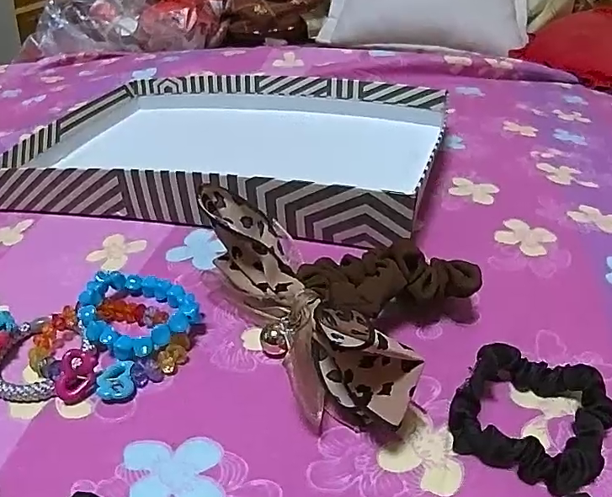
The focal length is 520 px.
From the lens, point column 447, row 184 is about 0.361m away.
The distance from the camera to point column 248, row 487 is 0.164m.
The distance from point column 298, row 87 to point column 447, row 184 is 0.195m.
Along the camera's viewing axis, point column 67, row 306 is 0.234m out.
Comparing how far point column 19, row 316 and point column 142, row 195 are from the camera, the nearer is point column 19, row 316.
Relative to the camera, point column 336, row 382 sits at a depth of 0.187m.
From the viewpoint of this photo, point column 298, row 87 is 0.482m away.
